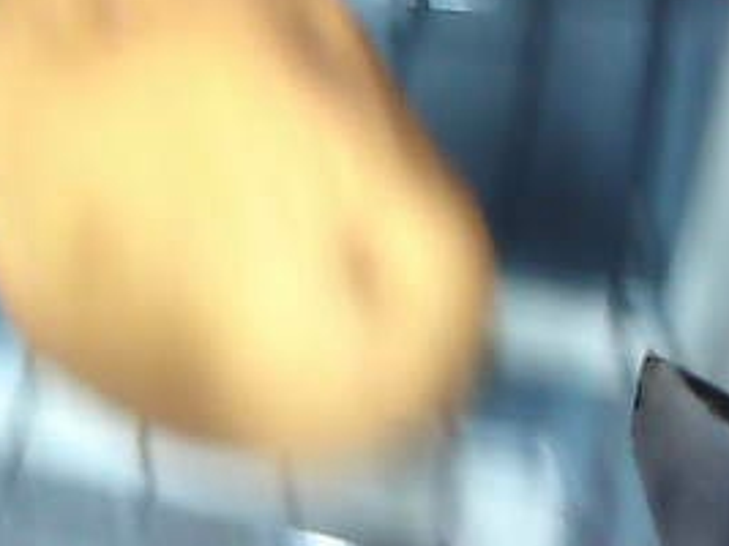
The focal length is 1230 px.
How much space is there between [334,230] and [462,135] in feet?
0.485

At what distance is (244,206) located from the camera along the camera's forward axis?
14.6 cm

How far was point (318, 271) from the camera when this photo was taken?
14.7 centimetres

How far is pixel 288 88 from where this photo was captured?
0.490ft

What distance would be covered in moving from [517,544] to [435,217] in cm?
12.0

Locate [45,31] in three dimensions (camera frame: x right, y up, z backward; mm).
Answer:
(-41, 31, -154)

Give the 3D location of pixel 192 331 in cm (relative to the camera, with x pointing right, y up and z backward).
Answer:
(-2.1, -0.7, -15.0)

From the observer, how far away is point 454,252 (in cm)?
15.5

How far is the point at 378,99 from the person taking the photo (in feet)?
0.513

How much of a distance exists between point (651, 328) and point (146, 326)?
86 mm

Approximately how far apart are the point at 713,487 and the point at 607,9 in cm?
20.7

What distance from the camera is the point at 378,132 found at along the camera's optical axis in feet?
0.503

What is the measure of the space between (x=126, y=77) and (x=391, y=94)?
0.035m

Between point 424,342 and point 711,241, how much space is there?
38 millimetres

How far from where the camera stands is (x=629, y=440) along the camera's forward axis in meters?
0.122

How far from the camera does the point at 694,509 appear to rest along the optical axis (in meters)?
0.112

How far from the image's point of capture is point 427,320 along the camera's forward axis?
0.154 metres

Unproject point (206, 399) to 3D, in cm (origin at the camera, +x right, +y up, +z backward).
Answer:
(-2.0, -1.6, -15.5)
